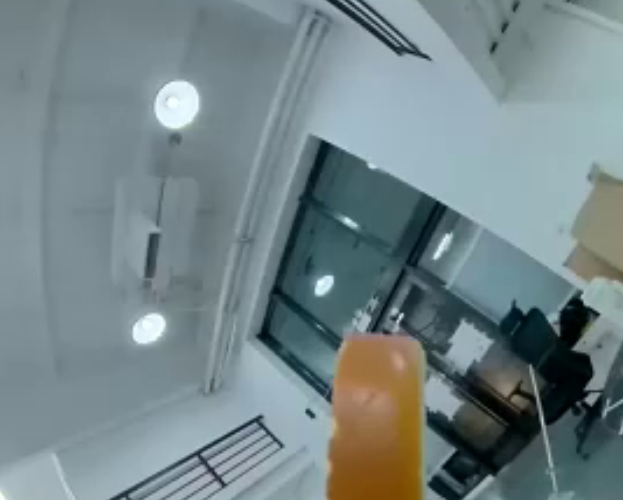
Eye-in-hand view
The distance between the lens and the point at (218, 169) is 4.94 metres.
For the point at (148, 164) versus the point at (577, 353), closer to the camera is the point at (577, 353).
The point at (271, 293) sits 5.85 metres from the camera.
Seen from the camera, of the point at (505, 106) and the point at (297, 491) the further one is the point at (297, 491).
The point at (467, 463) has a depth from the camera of 3.69 metres.
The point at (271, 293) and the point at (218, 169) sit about 2.10 metres from each other.
